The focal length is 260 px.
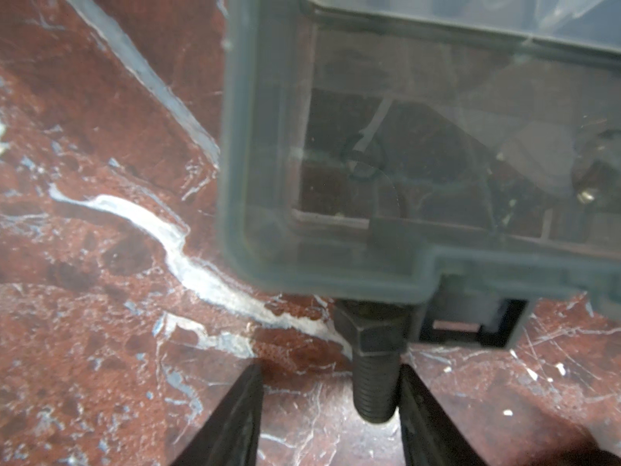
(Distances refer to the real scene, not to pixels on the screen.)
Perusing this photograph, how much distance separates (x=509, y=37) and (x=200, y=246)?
0.119 meters

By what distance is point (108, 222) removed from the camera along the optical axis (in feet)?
0.316

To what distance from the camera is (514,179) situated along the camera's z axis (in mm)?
84

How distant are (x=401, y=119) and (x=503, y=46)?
1.50 inches

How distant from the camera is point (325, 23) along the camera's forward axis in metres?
0.079

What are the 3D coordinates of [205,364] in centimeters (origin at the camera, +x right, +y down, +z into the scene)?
(-3.8, 4.6, 10.1)

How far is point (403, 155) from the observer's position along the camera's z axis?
0.085 metres

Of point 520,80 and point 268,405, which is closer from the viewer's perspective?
point 520,80

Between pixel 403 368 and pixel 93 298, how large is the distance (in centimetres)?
11.2

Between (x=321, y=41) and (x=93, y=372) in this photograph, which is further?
(x=93, y=372)

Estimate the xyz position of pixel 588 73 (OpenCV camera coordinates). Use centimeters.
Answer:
(9.1, -4.9, 7.7)

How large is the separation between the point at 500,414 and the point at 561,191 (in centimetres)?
8.3

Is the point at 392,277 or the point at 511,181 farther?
the point at 511,181

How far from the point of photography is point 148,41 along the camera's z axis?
0.286ft

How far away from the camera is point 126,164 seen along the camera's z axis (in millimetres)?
93

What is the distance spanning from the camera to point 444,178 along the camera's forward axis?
0.280ft

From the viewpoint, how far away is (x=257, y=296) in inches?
3.80
